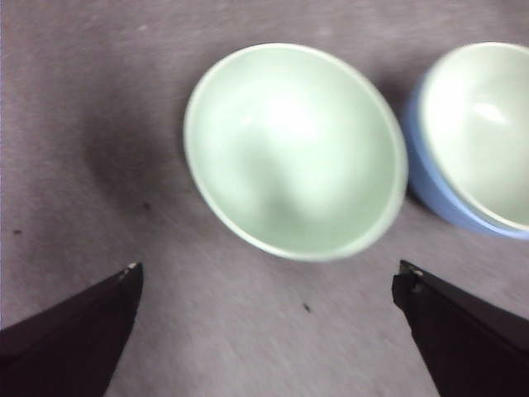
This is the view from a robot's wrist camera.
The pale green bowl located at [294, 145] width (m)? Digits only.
0.14
